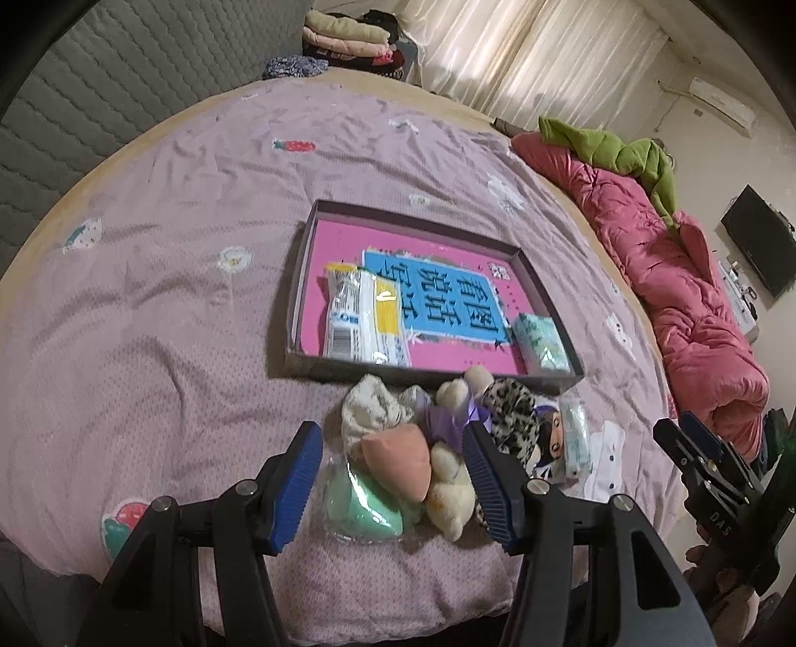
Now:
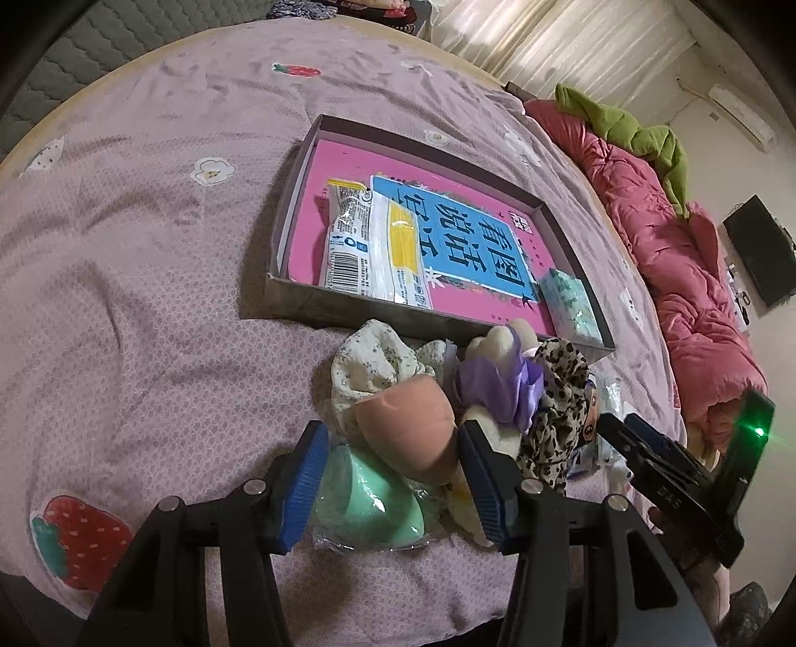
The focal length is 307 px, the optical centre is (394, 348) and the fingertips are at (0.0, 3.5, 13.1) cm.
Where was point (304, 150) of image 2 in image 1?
[306, 238]
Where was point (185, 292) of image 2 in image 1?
[228, 361]
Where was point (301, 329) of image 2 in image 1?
[312, 384]
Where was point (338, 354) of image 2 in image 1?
[346, 400]
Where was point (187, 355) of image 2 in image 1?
[233, 404]
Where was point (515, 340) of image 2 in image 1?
[468, 389]
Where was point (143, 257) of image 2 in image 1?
[192, 334]
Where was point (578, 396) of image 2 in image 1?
[526, 422]
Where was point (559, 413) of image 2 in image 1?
[504, 437]
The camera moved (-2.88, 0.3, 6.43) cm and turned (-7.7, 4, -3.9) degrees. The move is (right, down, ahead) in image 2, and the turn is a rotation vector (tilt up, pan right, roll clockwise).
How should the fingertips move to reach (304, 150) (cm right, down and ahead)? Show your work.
Same point in image 1: (306, 238)
Lens distortion: too large to triangulate
Estimated depth ≈ 20.4 cm
Right of the camera ≈ -7.4 cm
Down from the camera ≈ -16.2 cm
From the fingertips = (right, down, depth) - fingertips = (-7.4, -16.2, 20.4) - (0.0, 3.5, 13.1) = (-7.4, -19.7, 7.3) cm
Between the fingers? no
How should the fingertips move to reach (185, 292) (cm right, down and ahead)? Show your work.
Same point in image 1: (228, 361)
Lens distortion: too large to triangulate
Estimated depth ≈ 13.5 cm
Right of the camera ≈ -11.3 cm
Down from the camera ≈ -3.0 cm
From the fingertips = (right, down, depth) - fingertips = (-11.3, -3.0, 13.5) - (0.0, 3.5, 13.1) = (-11.3, -6.5, 0.4) cm
Between the fingers? no
